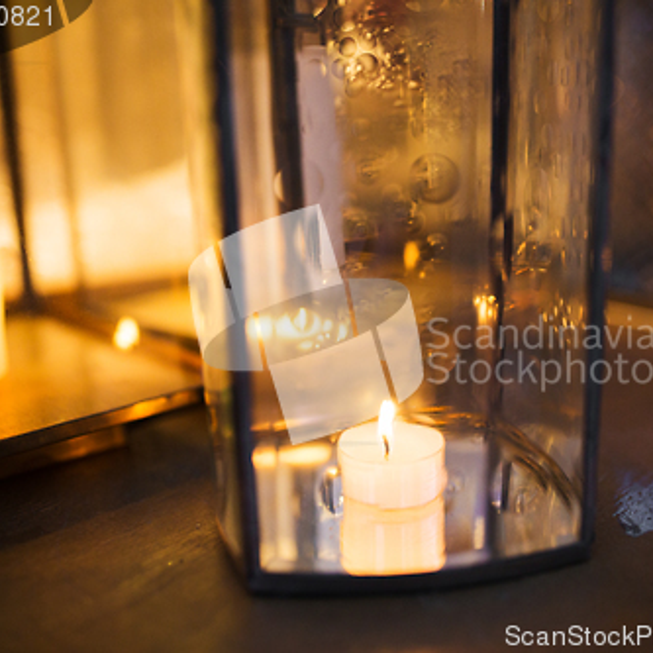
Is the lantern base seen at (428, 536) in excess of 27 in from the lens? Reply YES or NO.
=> NO.
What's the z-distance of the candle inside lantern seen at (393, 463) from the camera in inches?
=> Around 14.9 in.
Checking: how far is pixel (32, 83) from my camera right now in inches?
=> Around 17.0 in.
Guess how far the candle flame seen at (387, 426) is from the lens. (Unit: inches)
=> Around 15.4 in.
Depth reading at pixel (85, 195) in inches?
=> Around 18.0 in.
